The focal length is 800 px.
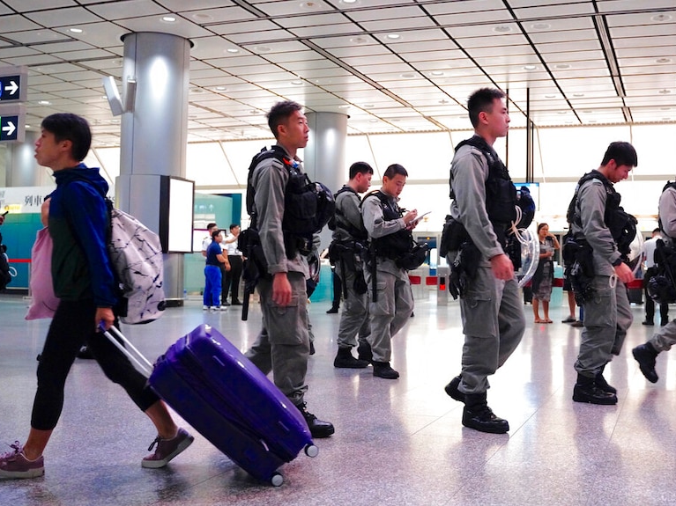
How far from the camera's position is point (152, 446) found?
3.25 m

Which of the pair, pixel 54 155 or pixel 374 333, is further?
pixel 374 333

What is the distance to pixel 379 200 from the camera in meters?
6.01

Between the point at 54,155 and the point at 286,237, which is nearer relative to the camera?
the point at 54,155

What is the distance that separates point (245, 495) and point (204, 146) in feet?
75.1

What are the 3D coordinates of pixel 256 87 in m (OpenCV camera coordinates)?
(-1.72, -3.47, 16.82)

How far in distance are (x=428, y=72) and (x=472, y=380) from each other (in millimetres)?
11935

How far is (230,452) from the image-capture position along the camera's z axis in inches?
115

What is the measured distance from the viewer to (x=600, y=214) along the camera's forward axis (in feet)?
15.6

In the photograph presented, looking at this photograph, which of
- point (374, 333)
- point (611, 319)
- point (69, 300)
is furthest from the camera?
point (374, 333)

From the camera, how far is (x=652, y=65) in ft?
46.7

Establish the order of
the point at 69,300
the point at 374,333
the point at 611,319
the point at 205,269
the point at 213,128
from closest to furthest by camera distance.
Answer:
the point at 69,300
the point at 611,319
the point at 374,333
the point at 205,269
the point at 213,128

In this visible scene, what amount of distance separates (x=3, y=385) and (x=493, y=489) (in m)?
3.62

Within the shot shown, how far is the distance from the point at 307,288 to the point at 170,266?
10.1 metres

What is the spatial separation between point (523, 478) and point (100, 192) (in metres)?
1.97

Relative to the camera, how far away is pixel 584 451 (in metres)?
3.52

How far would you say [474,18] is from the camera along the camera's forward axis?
11731 mm

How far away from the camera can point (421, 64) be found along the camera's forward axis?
14600 mm

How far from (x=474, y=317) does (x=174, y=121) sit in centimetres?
980

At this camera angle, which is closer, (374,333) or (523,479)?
(523,479)

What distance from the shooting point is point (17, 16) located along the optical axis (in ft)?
39.9

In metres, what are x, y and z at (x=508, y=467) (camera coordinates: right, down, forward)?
(0.69, 0.87, 3.23)

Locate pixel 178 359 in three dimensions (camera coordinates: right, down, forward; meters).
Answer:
(-0.56, 0.38, 2.83)
